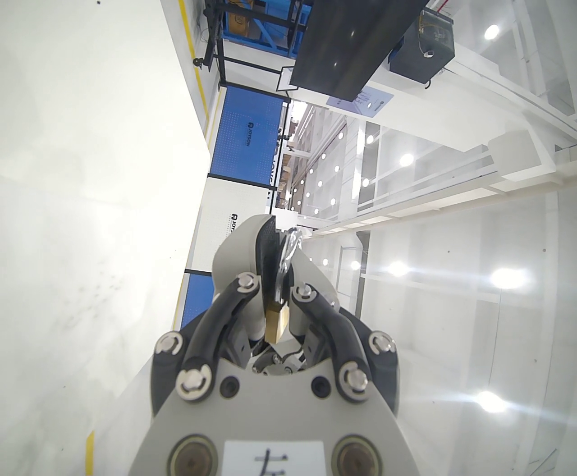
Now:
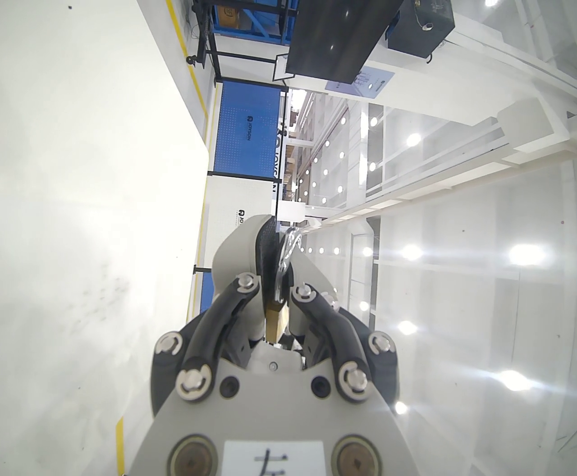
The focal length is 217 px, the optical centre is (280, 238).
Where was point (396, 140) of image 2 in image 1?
[390, 159]
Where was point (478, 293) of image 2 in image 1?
[460, 313]
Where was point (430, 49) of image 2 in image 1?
[429, 76]
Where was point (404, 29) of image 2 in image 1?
[406, 55]
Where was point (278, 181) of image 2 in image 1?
[274, 188]
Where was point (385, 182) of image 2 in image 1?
[376, 199]
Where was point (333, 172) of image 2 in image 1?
[327, 185]
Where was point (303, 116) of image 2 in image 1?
[302, 127]
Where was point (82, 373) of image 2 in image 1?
[69, 371]
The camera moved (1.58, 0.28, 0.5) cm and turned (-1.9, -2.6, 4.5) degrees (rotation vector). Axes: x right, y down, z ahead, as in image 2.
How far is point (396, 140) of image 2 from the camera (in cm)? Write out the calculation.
Same point in image 1: (390, 159)
Lens distortion: small
Corrected for the turn = (390, 159) rotated by (1.9, 2.6, -4.5) degrees = (397, 140)
Disparity in x = 397 - 396 = 1 px, too small to triangulate
Estimated depth ≈ 730.2 cm
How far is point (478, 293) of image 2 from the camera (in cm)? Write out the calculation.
Same point in image 1: (460, 313)
Lens distortion: too large to triangulate
Estimated depth ≈ 555.5 cm
